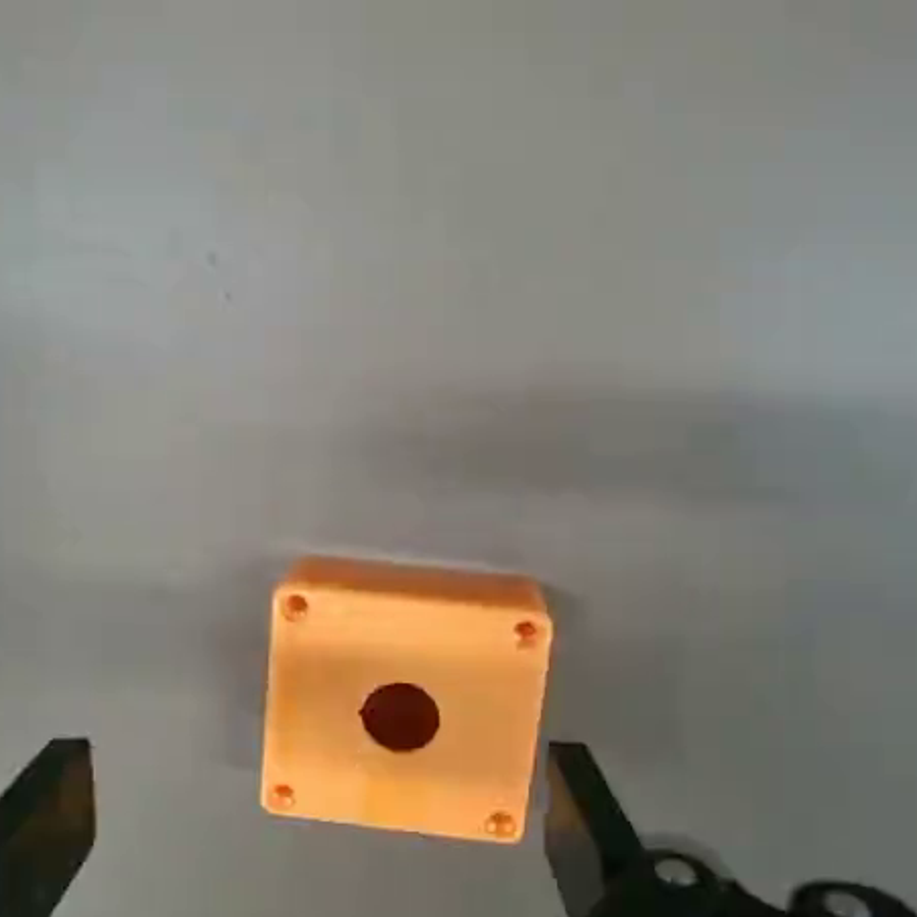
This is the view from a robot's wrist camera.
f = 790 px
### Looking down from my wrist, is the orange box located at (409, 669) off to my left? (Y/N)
N

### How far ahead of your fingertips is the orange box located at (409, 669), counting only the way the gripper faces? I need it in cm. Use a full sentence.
Counting only the direction the gripper points, the orange box located at (409, 669) is ahead of the jaw tips by 6.4 centimeters.

